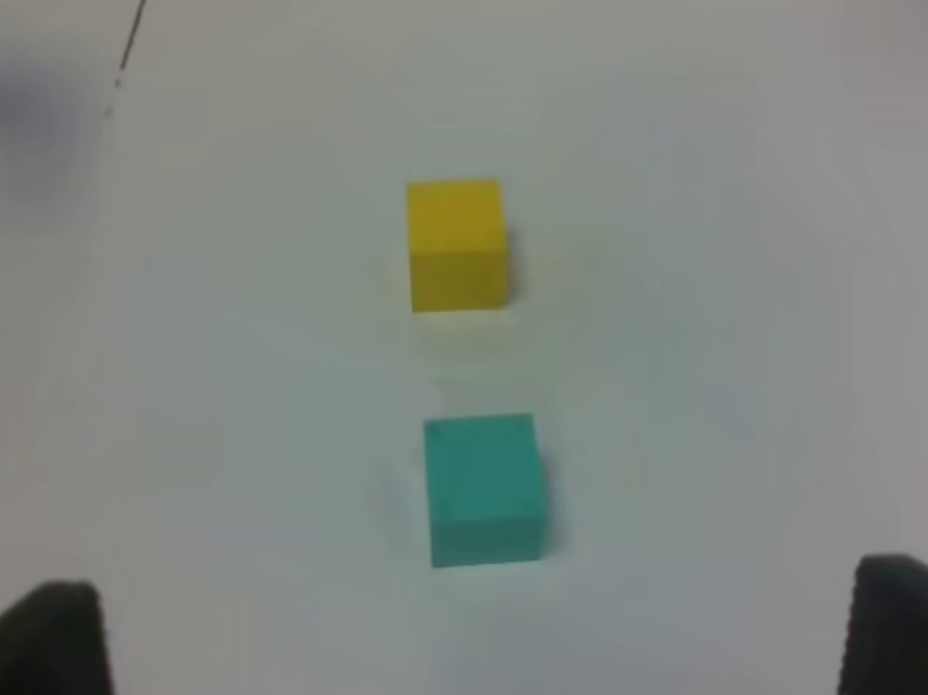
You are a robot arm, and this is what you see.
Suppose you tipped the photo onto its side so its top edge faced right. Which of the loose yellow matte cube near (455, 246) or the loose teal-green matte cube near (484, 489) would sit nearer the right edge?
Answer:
The loose yellow matte cube.
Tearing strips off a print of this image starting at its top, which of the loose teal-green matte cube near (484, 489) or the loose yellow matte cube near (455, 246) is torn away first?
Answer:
The loose yellow matte cube.
